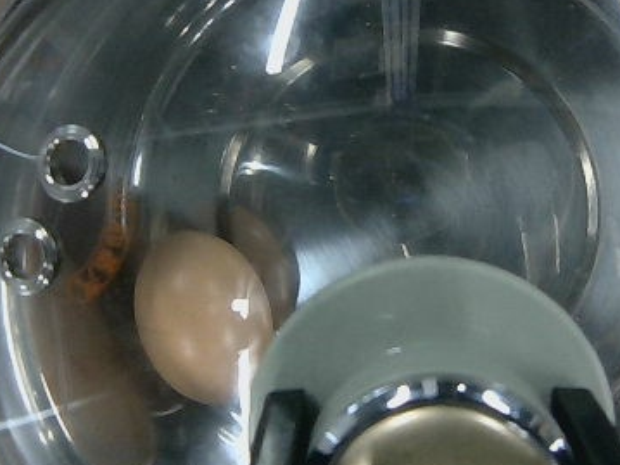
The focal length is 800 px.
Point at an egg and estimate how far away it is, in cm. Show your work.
Location: (201, 301)
Endpoints: (168, 381), (232, 247)
Span in the image = sqrt((232 - 168)**2 + (381 - 247)**2) = 148 px
Real span ~ 4.6 cm
Distance from the camera = focal length * real span / span in the image = 800 * 4.6 / 148 = 24.9 cm
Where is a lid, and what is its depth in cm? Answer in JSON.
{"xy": [370, 28], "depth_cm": 25.9}
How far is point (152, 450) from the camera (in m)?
0.235
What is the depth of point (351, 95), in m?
0.273
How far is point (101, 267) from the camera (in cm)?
23.1
